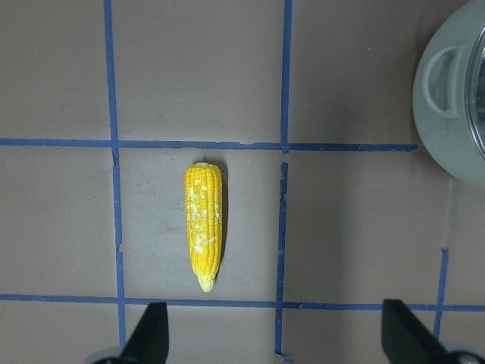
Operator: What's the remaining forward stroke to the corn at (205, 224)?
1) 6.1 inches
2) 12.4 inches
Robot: 2
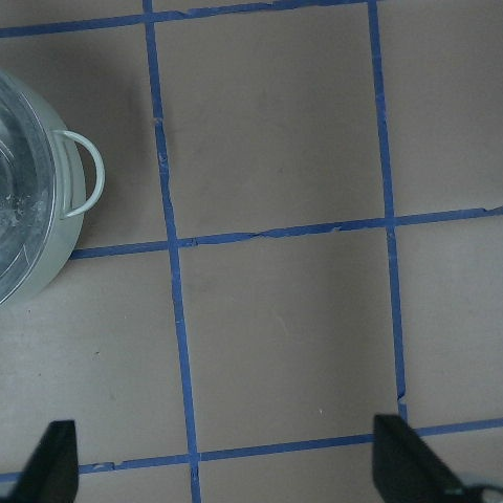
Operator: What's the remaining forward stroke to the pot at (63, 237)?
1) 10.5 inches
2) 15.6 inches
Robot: 1
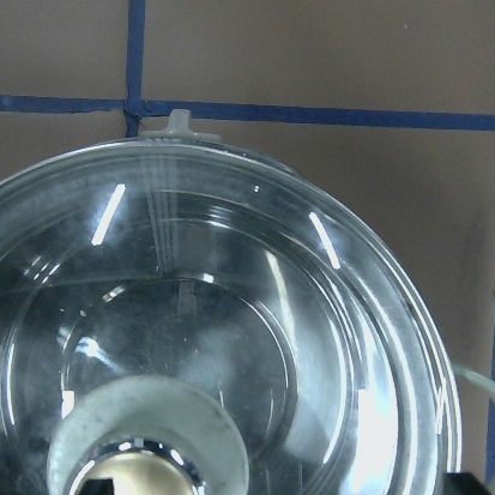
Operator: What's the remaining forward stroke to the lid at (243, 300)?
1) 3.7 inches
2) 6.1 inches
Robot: 2
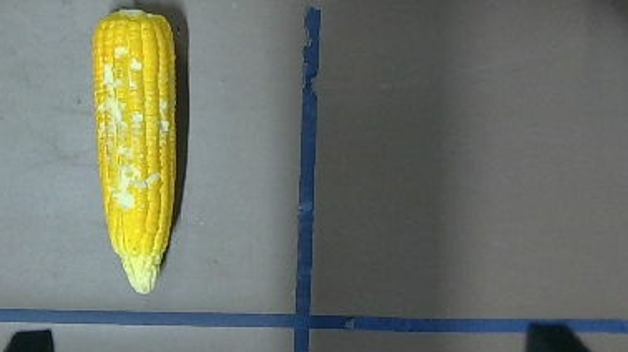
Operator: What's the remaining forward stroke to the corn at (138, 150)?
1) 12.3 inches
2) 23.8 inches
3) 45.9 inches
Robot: 1
